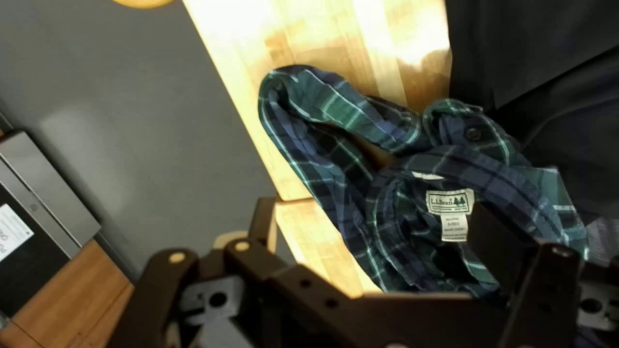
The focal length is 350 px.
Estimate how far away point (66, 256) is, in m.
2.262
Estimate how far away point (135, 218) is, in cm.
235.9
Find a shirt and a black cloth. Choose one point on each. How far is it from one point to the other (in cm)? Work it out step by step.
Shirt: pixel (454, 150), depth ≈ 29.1 cm
Black cloth: pixel (536, 47), depth ≈ 27.9 cm
Gap across the image ≈ 9.9 cm
Depth gap = 29.1 - 27.9 = 1.2 cm
Straight-line distance = sqrt(gap across the image^2 + depth gap^2) = sqrt(9.9^2 + 1.2^2) = 10.0 cm
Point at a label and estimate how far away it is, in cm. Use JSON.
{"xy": [16, 232], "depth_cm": 200.7}
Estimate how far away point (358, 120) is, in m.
0.319
